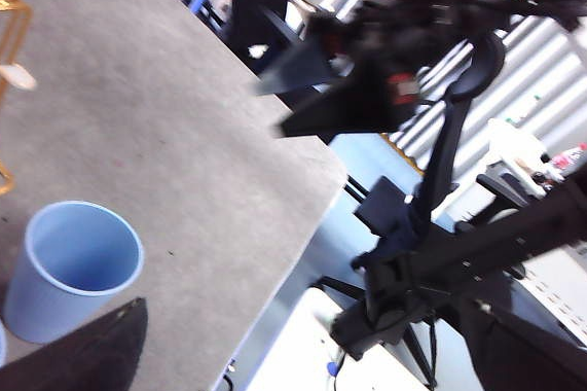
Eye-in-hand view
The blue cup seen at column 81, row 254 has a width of 0.078m.
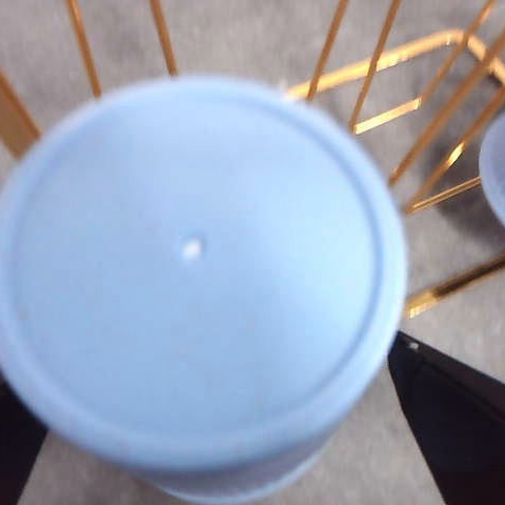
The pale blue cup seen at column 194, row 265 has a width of 0.060m.
